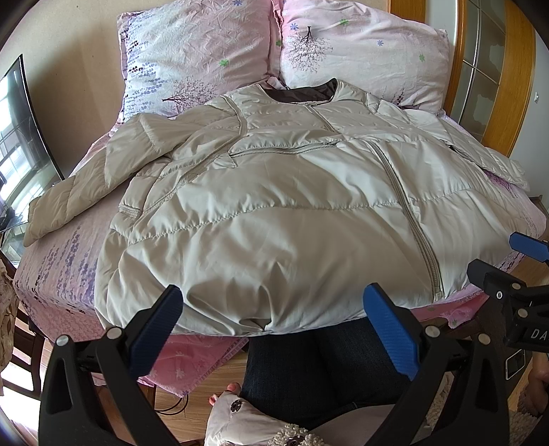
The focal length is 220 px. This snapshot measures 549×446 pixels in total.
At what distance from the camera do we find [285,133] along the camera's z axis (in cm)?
25.2

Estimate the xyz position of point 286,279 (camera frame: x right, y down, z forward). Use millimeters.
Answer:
(6, 31, 116)

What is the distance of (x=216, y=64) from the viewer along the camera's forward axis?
1.376ft

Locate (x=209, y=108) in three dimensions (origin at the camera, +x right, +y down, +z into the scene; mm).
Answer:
(-140, -246, 407)

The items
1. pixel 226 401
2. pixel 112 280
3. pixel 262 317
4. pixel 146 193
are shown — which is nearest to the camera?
pixel 262 317

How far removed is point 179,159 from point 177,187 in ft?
0.296

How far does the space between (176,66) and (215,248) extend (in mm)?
529

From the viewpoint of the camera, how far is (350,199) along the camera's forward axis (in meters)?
0.191

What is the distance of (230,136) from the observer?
0.269 metres

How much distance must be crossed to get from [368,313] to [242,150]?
0.209 metres

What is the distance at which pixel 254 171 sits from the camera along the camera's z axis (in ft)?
0.632

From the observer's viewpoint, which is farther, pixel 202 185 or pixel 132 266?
pixel 202 185

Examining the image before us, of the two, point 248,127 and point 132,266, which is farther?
point 248,127

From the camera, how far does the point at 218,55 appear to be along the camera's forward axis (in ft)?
1.348

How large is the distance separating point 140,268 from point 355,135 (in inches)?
12.29

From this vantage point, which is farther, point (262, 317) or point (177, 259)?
point (177, 259)

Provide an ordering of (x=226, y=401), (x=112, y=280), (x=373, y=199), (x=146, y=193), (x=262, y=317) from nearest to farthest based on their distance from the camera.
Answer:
(x=262, y=317) < (x=112, y=280) < (x=373, y=199) < (x=146, y=193) < (x=226, y=401)

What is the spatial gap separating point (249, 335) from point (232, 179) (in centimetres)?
13.0

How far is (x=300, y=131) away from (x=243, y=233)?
0.561 ft

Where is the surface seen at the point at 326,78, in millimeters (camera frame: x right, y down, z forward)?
(134, -374, 461)

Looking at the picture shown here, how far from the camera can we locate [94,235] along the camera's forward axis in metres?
0.223

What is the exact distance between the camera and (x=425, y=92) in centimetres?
44.3

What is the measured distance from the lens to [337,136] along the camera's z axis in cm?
25.3
